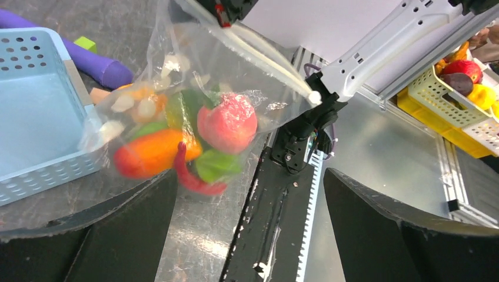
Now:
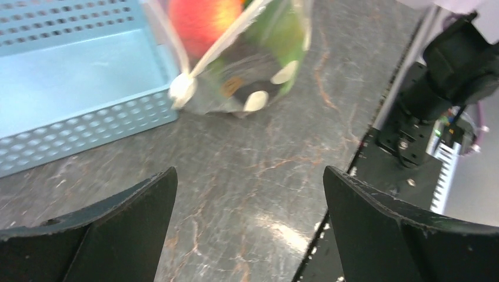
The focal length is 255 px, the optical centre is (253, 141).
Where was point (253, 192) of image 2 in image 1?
[181, 212]
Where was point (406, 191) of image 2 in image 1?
[293, 191]
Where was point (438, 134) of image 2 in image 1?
[310, 146]
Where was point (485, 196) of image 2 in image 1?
hidden
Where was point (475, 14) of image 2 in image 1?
[321, 73]
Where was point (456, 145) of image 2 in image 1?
[321, 153]
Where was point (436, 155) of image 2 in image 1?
[309, 162]
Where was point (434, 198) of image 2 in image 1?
[310, 193]
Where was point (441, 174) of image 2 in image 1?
[314, 175]
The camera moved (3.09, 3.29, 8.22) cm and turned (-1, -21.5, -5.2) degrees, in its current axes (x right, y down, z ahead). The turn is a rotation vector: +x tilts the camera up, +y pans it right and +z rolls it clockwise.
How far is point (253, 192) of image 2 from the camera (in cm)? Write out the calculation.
Match in image 1: (181, 212)
Lens distortion: small
With the camera's turn undone = (181, 212) rotated by (1, 21.5, 5.2) degrees = (273, 202)
Disparity in x = 273 - 253 = 20 px
Pixels from centre = 273 - 253 = 20 px
Depth = (focal length * move right - pixels from centre * move ahead) / disparity = (255 * 3.09 - 20 * 8.22) / 20 = (787.95 - 164.4) / 20 = 623.55 / 20 = 31.2 cm
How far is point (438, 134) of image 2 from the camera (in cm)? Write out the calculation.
Match in image 1: (310, 146)
Lens distortion: small
With the camera's turn undone = (310, 146) rotated by (1, 21.5, 5.2) degrees = (425, 153)
Disparity in y = 153 - 134 = 19 px
Pixels from centre = 153 - 141 = 12 px
Depth = (focal length * move down - pixels from centre * move ahead) / disparity = (255 * 3.29 - 12 * 8.22) / 19 = (838.95 - 98.64) / 19 = 740.31 / 19 = 39.0 cm
